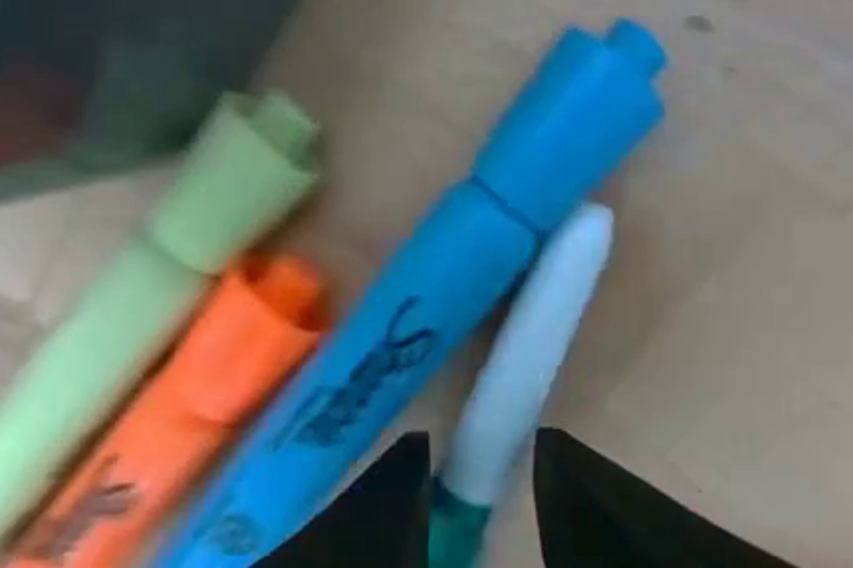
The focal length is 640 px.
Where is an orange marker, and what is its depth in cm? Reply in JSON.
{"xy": [250, 338], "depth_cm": 10.3}
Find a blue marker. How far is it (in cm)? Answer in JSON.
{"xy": [586, 110], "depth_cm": 8.6}
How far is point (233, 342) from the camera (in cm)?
10.3
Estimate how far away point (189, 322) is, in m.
0.109
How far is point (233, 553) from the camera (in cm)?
10.5
